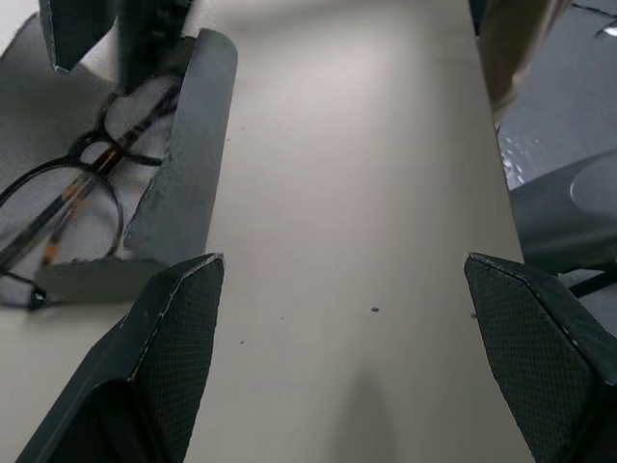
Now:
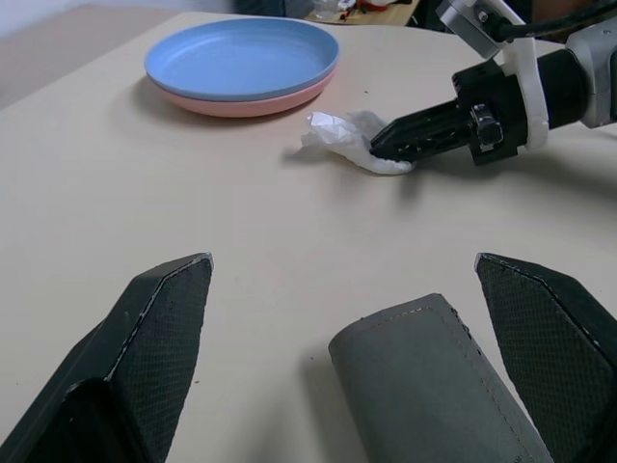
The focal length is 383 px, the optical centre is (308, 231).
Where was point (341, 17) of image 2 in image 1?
out of view
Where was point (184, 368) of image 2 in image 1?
on the gripper
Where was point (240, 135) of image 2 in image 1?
out of view
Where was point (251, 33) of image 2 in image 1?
out of view
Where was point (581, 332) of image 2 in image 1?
on the gripper
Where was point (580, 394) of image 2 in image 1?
on the gripper
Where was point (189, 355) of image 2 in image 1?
on the gripper
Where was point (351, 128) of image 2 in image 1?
out of view
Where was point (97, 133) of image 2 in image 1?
out of view
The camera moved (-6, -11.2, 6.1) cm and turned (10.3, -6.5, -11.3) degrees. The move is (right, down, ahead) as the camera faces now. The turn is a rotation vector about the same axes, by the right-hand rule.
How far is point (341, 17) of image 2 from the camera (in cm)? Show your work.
Same point in image 1: out of view, so can't triangulate
Depth ≈ 101.4 cm
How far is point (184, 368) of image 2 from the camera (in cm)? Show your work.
Same point in image 1: it moves with the camera, so can't triangulate
Depth ≈ 8.2 cm
